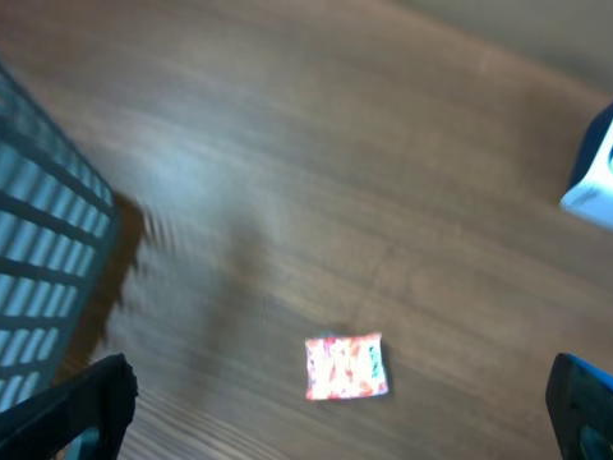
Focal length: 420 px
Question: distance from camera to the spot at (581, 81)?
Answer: 47.6 centimetres

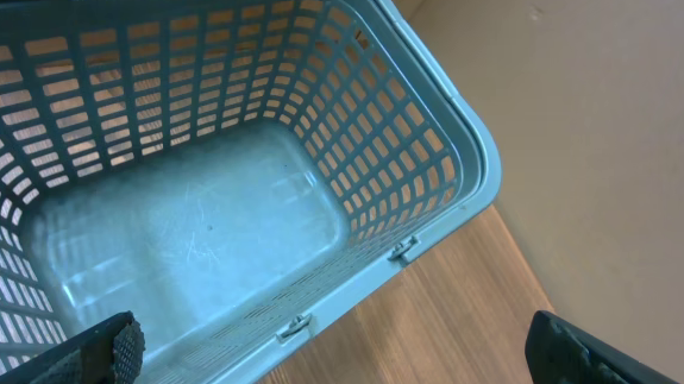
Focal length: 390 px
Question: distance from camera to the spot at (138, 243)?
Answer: 44.3 centimetres

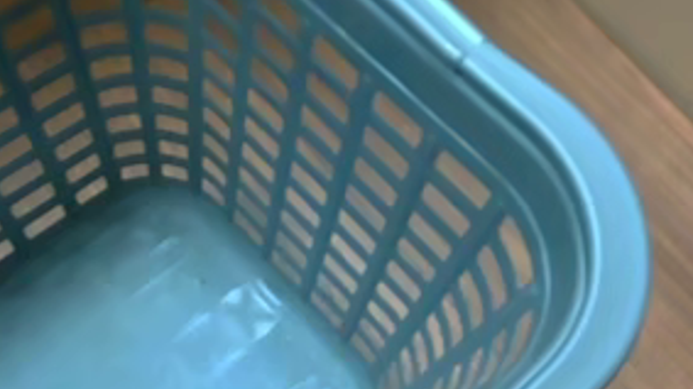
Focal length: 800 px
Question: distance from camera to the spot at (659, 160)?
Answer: 62.3 centimetres

